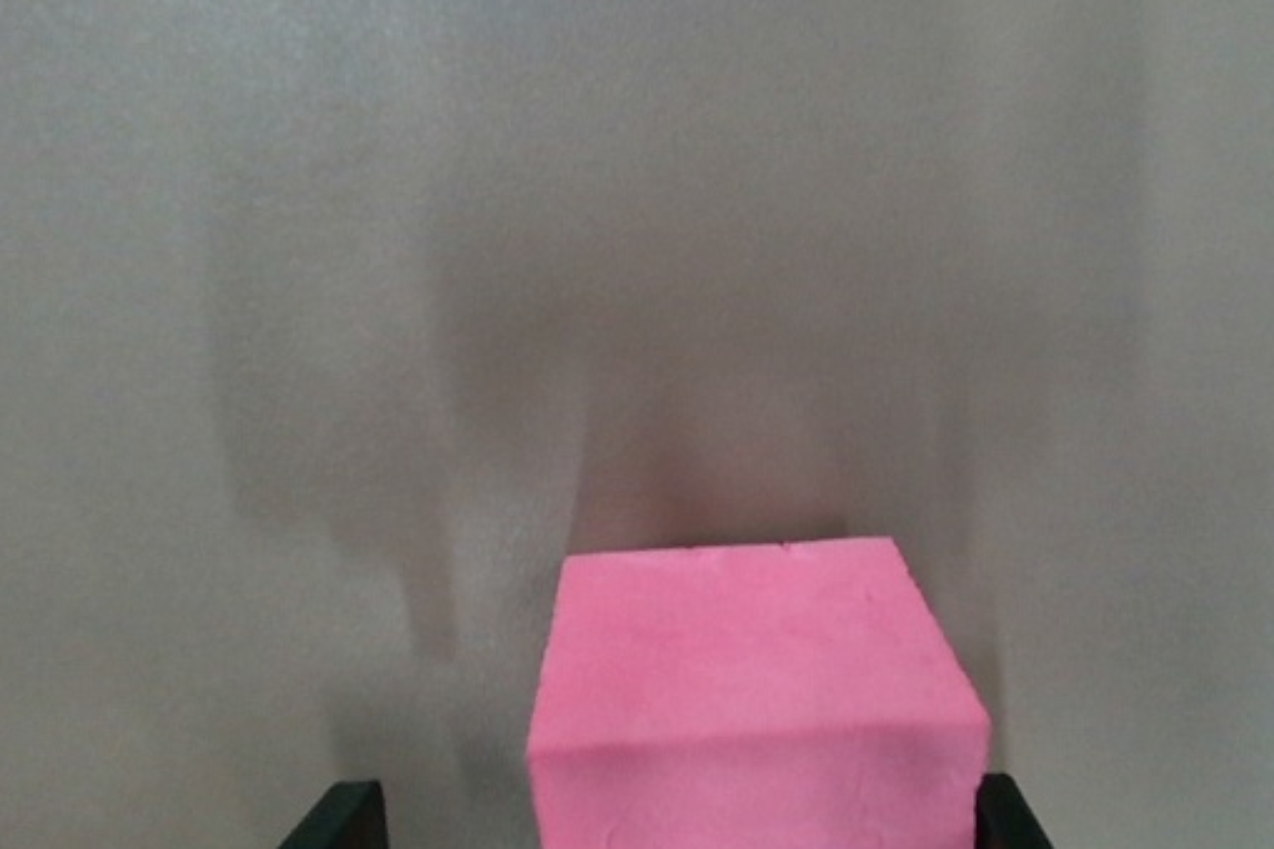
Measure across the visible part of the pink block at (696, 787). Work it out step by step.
True size: about 5.7 cm
Opposite edges: (534, 787), (974, 787)
Size in the image = 974 - 534 = 440 px
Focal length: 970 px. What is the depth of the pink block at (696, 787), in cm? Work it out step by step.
Depth = focal length * true size / size in the image = 970 * 5.7 / 440 = 12.6 cm
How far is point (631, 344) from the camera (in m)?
0.16
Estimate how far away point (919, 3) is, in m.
0.15
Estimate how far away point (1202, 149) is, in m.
0.17
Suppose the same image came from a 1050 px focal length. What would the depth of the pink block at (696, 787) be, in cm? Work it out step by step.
Depth = focal length * true size / size in the image = 1050 * 5.7 / 440 = 13.6 cm
